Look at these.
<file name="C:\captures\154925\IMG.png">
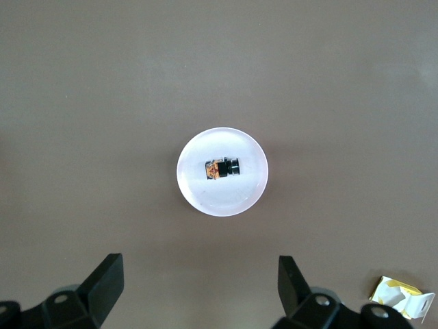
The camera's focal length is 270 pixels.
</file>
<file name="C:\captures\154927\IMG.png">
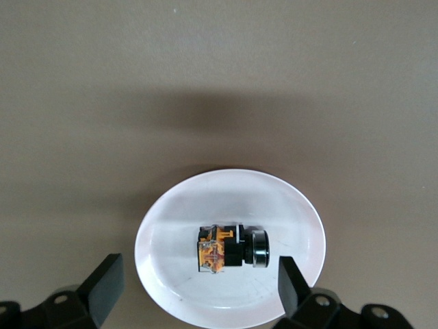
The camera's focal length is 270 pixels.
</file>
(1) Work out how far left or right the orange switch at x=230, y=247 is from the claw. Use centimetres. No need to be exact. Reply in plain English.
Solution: Estimate: 2cm to the right.
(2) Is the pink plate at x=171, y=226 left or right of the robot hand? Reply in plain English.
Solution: The pink plate at x=171, y=226? left.
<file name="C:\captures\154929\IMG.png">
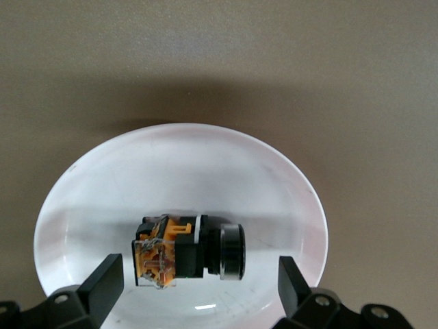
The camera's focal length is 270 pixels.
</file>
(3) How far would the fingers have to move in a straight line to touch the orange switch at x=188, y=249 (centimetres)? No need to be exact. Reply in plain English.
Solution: 2cm from the fingertips.
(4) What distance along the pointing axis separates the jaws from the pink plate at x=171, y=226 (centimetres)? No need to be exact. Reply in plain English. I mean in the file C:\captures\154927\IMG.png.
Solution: The pink plate at x=171, y=226: 9cm.
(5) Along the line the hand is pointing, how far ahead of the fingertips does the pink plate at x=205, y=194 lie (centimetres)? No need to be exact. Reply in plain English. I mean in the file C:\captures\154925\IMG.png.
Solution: The pink plate at x=205, y=194: 39cm.
